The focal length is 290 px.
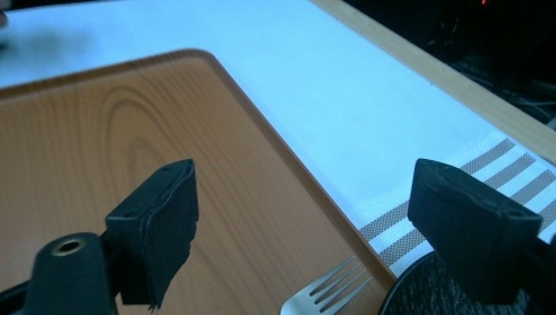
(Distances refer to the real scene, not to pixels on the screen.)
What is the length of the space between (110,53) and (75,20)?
11.3 centimetres

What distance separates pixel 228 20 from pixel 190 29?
0.212 ft

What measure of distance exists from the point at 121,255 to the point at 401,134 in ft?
0.987

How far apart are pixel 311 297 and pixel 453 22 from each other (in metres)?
1.877

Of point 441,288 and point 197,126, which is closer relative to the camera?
point 441,288

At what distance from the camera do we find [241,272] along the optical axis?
7.87 inches

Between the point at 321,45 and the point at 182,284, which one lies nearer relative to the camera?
the point at 182,284

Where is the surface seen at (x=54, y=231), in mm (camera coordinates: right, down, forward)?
(-163, 54, 207)

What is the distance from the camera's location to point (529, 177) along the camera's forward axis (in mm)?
280

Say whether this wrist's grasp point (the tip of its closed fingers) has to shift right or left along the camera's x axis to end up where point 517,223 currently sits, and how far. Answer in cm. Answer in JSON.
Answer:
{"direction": "right", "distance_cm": 4.3}

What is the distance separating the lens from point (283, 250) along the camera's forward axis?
0.697 ft

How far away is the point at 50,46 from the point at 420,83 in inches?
19.02

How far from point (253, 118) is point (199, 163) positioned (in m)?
0.075

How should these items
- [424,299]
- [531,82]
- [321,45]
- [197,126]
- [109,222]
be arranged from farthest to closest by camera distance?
[531,82]
[321,45]
[197,126]
[424,299]
[109,222]

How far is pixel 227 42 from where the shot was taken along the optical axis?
0.406 meters

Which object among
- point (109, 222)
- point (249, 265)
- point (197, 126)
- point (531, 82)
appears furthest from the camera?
point (531, 82)

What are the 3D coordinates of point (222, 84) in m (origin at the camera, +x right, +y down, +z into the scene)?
(-0.065, -0.085, 0.335)

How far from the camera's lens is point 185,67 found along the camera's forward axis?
35.3cm

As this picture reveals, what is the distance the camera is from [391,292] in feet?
0.558

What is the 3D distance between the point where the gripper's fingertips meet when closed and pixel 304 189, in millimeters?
138

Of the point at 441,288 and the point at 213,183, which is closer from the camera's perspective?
the point at 441,288

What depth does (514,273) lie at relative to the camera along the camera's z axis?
65mm

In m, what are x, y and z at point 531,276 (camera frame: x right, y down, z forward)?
(0.055, 0.026, 0.062)

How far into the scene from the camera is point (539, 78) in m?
1.435

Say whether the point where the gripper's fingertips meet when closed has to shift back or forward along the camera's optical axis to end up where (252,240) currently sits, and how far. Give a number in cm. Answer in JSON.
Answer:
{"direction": "forward", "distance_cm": 10.3}

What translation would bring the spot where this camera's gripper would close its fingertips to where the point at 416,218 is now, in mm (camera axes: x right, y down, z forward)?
(36, 13, -20)

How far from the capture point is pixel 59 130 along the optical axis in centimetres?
27.0
